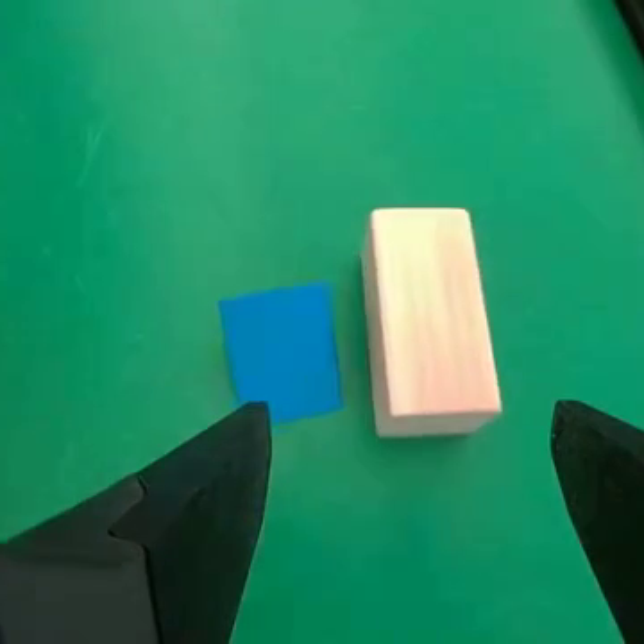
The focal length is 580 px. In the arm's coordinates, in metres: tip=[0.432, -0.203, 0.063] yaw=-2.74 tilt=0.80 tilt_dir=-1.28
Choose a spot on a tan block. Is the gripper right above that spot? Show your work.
Tan block: at (432, 351)
Spot straight below the gripper: (366, 483)
Error right in the picture ≈ 0.013 m
Error up in the picture ≈ 0.028 m
Picture right, in the arm's axes = (cos(yaw), sin(yaw)) = (cos(-2.74), sin(-2.74)) = (-0.920, -0.391)
Picture up, in the arm's axes = (-sin(yaw), cos(yaw)) = (0.391, -0.920)
Move = error right × picture right + error up × picture up = 0.013 × (-0.920, -0.391) + 0.028 × (0.391, -0.920) = (-0.001, -0.031) m
Goal = tip + move = (0.432, -0.203) + (-0.001, -0.031) = (0.431, -0.234) m
Distance to move = √((-0.001)² + (-0.031)²) = 0.031 m
Lined up (within 0.02 m)? 0.031 ≥ 0.02, so no
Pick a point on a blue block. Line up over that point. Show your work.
Blue block: at (276, 321)
Spot straight below the gripper: (366, 483)
Error right in the picture ≈ -0.027 m
Error up in the picture ≈ 0.038 m
Picture right, in the arm's axes = (cos(yaw), sin(yaw)) = (cos(-2.74), sin(-2.74)) = (-0.920, -0.391)
Picture up, in the arm's axes = (-sin(yaw), cos(yaw)) = (0.391, -0.920)
Move = error right × picture right + error up × picture up = -0.027 × (-0.920, -0.391) + 0.038 × (0.391, -0.920) = (0.040, -0.024) m
Goal = tip + move = (0.432, -0.203) + (0.040, -0.024) = (0.472, -0.227) m
Distance to move = √(0.040² + (-0.024)²) = 0.047 m
Lined up before the move (within 0.02 m)? 0.047 ≥ 0.02, so no
